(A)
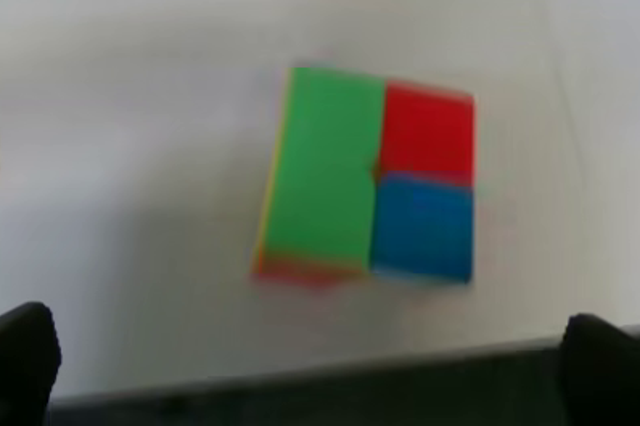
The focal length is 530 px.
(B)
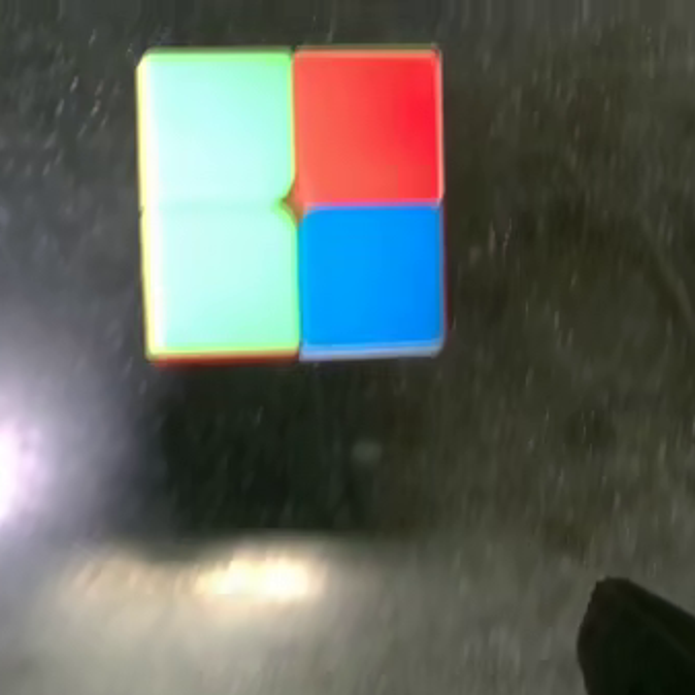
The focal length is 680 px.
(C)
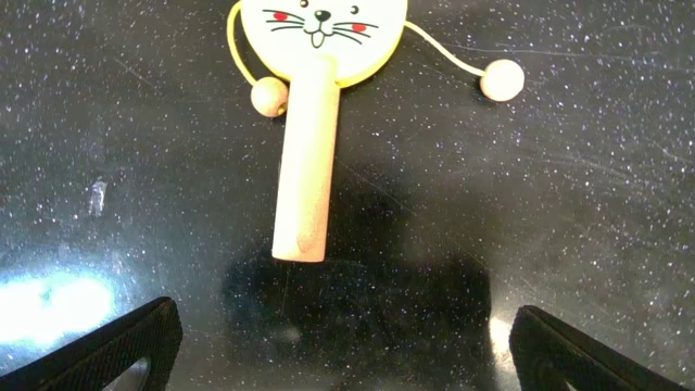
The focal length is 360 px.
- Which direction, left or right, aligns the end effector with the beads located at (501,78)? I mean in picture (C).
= right
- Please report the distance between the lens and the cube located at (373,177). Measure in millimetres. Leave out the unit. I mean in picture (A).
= 125
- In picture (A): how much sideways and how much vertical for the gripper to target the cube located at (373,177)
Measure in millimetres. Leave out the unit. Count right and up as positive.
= [+15, +10]
